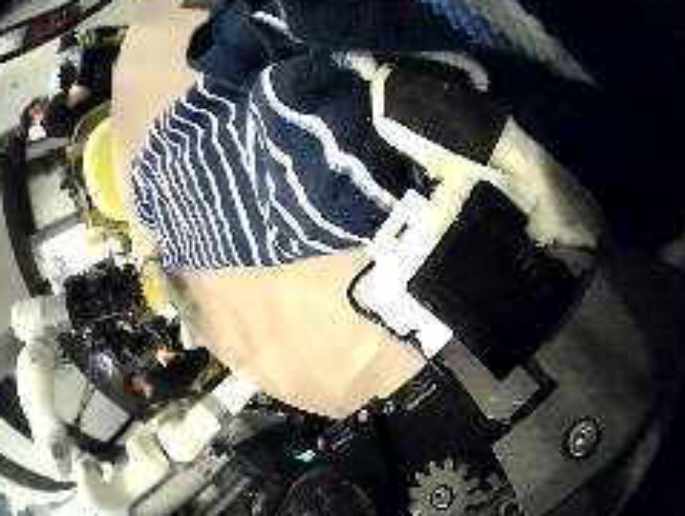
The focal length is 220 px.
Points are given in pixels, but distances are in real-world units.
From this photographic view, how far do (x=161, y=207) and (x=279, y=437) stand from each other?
640mm

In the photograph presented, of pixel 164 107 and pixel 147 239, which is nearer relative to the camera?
pixel 164 107

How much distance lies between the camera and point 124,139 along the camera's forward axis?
0.967 feet

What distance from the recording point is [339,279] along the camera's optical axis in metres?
0.19

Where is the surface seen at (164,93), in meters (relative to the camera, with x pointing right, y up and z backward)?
(-0.236, 0.246, -0.194)

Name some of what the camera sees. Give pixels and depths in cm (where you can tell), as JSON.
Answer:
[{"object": "navy-and-white striped garment", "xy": [279, 164]}, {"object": "pale counter", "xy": [279, 322], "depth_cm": 26.3}]

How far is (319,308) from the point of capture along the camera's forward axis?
21.9 centimetres

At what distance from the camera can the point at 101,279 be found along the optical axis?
0.22 metres

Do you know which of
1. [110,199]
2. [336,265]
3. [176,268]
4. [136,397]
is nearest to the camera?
[336,265]

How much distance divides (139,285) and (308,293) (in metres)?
0.34

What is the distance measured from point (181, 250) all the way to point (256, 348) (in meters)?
0.21

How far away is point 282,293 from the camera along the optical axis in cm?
23.8

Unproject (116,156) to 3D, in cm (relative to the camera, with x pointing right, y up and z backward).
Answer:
(-59.1, 30.0, -34.9)

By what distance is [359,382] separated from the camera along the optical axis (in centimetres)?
23.9

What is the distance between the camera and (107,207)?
47.0 centimetres

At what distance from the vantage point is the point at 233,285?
0.925ft

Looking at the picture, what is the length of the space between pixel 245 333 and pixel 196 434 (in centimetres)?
35.9

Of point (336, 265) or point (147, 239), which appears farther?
point (147, 239)
